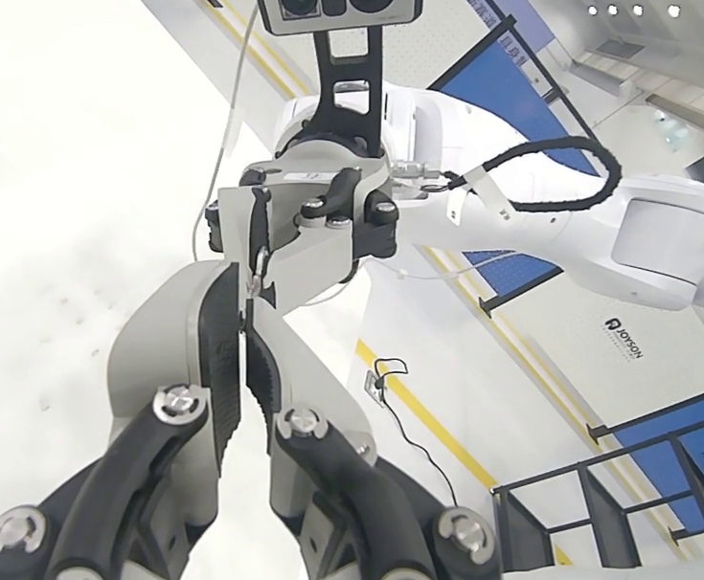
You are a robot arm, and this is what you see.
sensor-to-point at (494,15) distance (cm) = 280
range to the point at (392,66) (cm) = 298
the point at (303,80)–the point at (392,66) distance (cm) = 58
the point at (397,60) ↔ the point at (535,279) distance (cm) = 185
